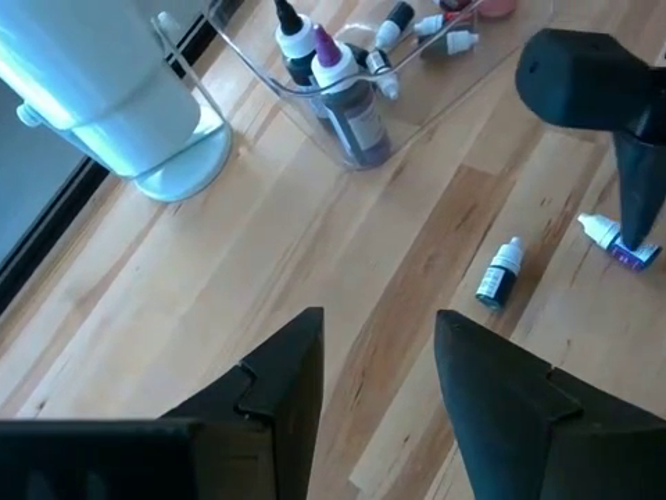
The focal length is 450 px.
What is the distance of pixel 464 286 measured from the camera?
11.94 inches

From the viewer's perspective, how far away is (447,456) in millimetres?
265

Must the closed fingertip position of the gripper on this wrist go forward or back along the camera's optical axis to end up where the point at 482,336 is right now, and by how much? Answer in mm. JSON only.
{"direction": "back", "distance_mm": 21}

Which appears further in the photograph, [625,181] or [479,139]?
[479,139]

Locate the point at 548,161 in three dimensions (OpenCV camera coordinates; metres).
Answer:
(0.156, -0.064, 0.320)

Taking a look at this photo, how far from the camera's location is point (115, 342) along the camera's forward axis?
37.9 centimetres

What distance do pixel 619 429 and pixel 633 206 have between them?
0.754 ft

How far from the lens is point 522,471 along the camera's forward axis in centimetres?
6.6

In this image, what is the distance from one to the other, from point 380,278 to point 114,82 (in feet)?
0.756

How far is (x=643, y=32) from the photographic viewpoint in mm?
335

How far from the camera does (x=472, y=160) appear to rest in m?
0.340

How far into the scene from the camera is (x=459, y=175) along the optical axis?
33.8 centimetres

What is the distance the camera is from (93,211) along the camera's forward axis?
45.3 cm

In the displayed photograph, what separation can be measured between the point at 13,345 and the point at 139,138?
23.5cm

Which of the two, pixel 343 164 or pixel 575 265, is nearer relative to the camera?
pixel 575 265

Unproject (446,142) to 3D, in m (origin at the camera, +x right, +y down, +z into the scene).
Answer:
(0.090, -0.085, 0.353)

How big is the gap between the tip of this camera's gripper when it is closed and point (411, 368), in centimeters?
19.6

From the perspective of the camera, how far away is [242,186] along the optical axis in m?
0.403

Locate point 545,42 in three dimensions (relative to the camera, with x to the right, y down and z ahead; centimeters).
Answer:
(10.0, -9.7, 20.6)

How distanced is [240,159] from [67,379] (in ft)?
0.787

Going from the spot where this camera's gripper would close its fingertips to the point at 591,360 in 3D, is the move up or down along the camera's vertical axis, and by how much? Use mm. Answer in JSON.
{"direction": "down", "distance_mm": 46}

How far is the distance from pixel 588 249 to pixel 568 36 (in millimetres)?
140

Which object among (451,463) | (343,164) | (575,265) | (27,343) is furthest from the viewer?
(27,343)

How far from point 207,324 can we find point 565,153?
11.76 inches

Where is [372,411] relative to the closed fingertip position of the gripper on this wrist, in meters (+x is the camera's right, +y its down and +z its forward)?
(0.012, 0.085, 0.181)

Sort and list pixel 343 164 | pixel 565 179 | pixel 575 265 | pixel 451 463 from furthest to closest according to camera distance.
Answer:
pixel 343 164 > pixel 565 179 > pixel 575 265 > pixel 451 463

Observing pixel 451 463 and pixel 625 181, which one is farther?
pixel 451 463
